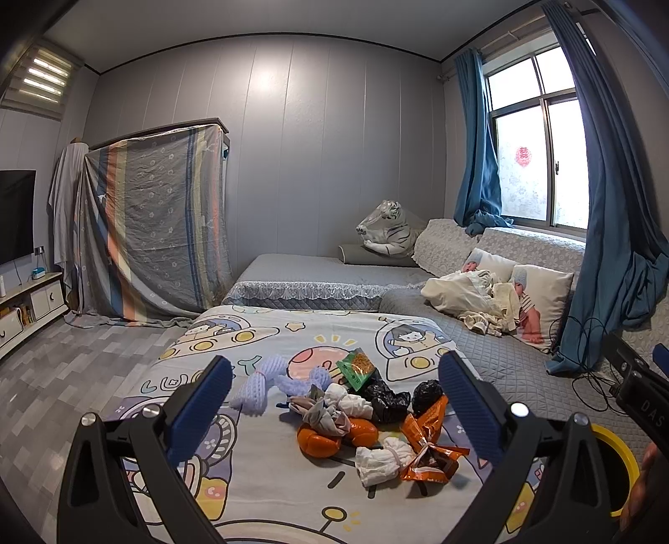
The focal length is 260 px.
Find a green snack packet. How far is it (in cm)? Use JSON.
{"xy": [356, 368], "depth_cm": 46.4}
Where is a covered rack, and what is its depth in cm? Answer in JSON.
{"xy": [154, 226], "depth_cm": 167.4}
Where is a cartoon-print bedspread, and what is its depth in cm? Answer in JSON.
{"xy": [267, 334], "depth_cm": 63.1}
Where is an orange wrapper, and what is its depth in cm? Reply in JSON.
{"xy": [430, 456], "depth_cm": 25.7}
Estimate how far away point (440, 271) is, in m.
1.973
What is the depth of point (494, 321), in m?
1.008
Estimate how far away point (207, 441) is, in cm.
28.7
